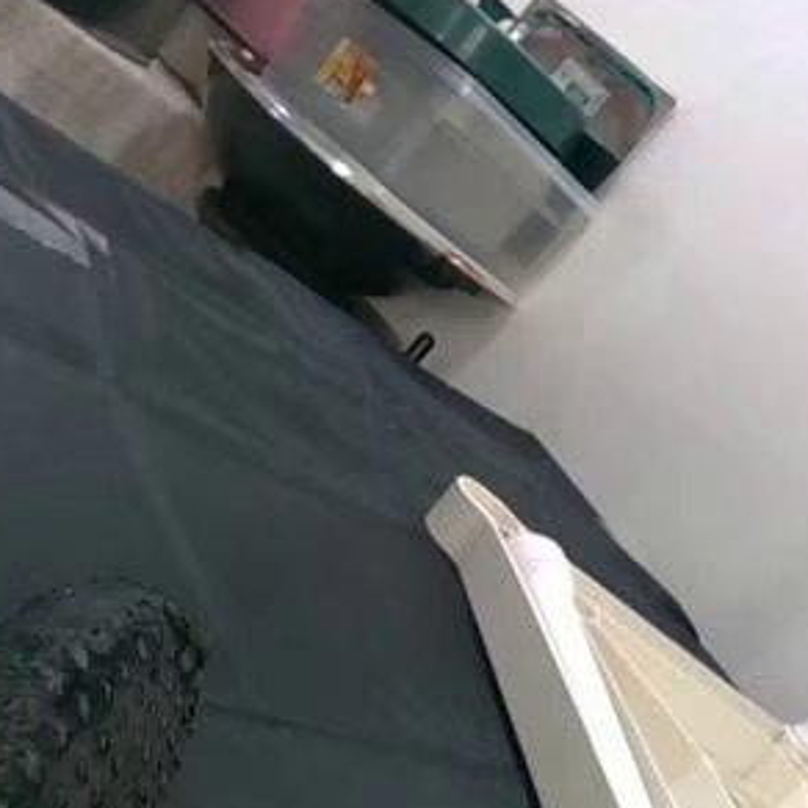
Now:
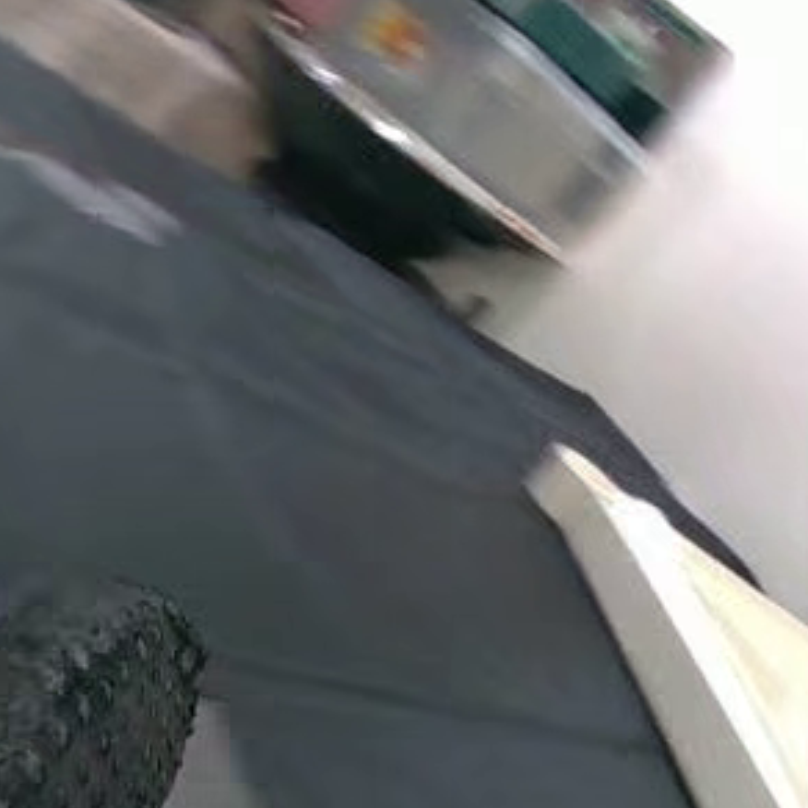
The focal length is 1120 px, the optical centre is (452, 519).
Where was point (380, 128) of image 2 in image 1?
[330, 163]
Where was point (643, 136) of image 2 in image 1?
[593, 184]
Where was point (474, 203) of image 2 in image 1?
[423, 241]
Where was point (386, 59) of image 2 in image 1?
[338, 95]
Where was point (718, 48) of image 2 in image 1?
[668, 101]
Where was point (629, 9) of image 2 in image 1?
[582, 59]
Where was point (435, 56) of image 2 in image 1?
[387, 95]
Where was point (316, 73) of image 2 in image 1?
[269, 105]
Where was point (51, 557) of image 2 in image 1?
out of view
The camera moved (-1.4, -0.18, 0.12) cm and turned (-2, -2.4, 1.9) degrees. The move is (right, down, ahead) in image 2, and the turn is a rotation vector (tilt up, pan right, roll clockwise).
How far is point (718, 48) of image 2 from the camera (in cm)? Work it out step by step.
Same point in image 1: (668, 101)
Lens distortion: small
Without the rotation = (668, 101) rotated by (2, 2.4, -1.9) degrees = (705, 44)
Parallax in x = 705 - 718 = -13 px
Pixels from centre = 705 - 452 = 253 px
Depth = (focal length * move right - pixels from centre * move ahead) / parallax = (1120 * (-1.4) - 253 * 0.12) / (-13) = (-1568 - 30.36) / (-13) = -1598.36 / (-13) = 123.0 cm
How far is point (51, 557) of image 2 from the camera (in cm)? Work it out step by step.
Same point in image 1: out of view, so can't triangulate
Estimated depth ≈ 33.0 cm
